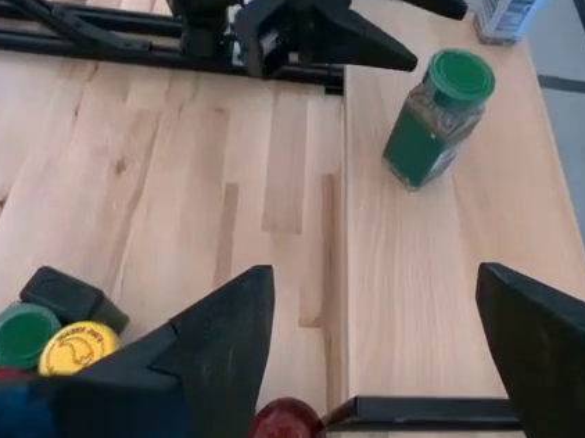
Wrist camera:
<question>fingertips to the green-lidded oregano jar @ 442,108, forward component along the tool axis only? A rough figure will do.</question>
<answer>around 20 centimetres</answer>
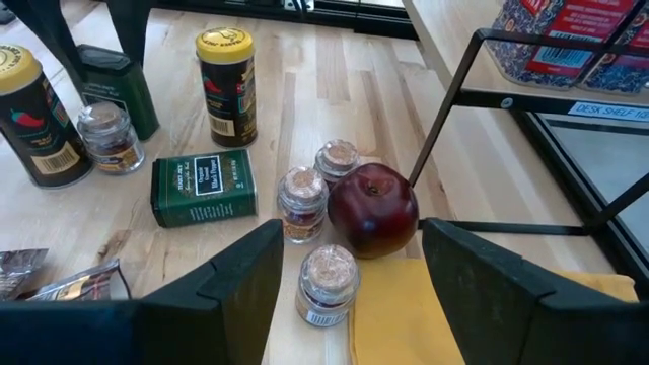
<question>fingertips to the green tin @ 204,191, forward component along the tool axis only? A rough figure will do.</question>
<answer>around 15 centimetres</answer>
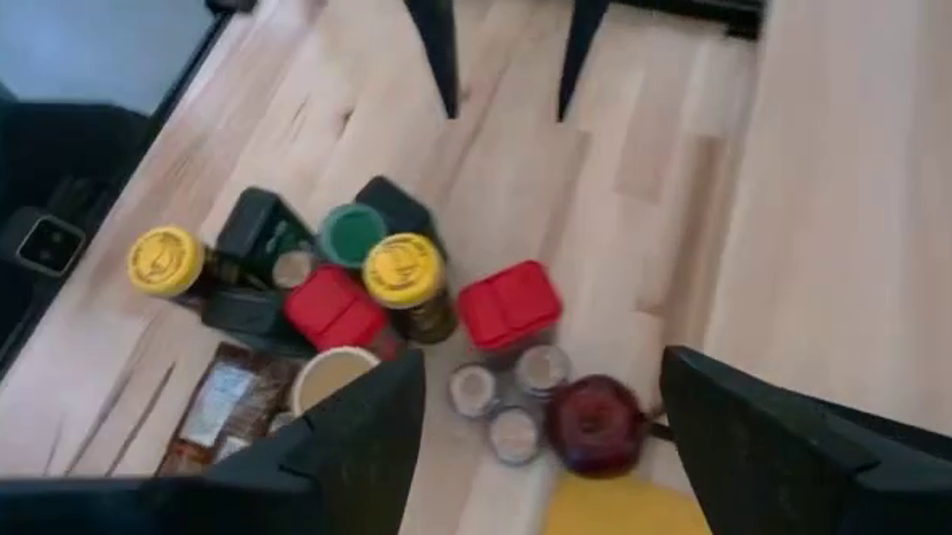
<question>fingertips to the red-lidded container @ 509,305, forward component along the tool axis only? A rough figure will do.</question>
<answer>around 23 centimetres</answer>
